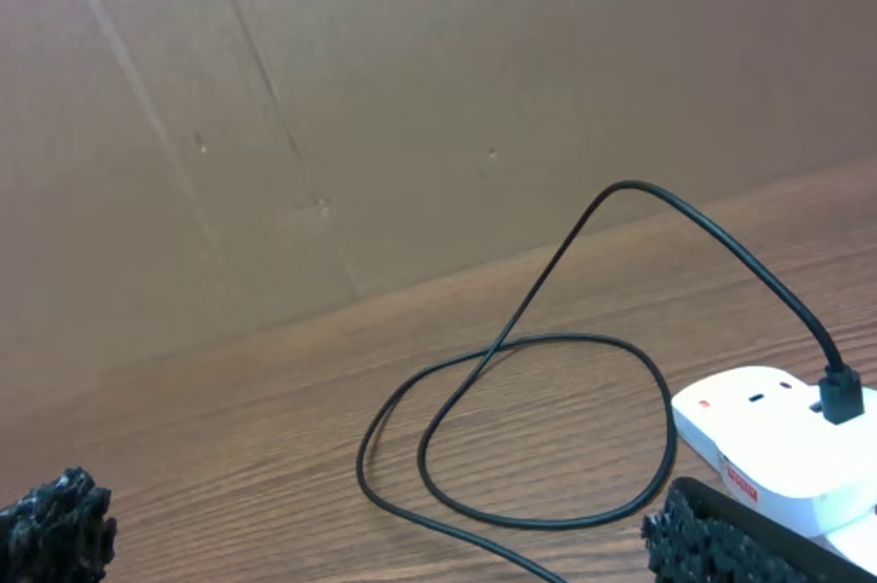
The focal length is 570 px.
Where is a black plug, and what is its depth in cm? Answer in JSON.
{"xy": [841, 386], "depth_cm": 22.0}
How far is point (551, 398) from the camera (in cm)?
38.8
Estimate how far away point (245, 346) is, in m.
0.663
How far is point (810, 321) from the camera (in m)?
0.220
